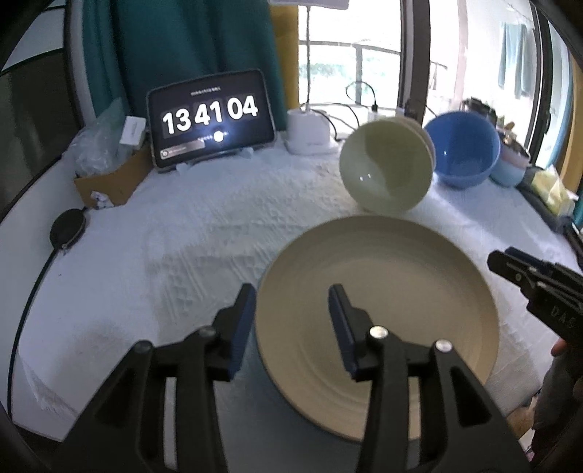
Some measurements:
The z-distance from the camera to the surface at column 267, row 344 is 5 inches.
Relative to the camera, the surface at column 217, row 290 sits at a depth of 8 inches.
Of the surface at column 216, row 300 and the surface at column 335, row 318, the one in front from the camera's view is the surface at column 335, row 318.
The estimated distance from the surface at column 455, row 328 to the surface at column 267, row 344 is 6 inches.
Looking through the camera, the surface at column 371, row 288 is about 7 inches away.
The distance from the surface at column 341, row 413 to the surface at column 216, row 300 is 5 inches.
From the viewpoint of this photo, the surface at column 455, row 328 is 5 inches away.
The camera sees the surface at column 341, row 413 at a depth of 4 inches.
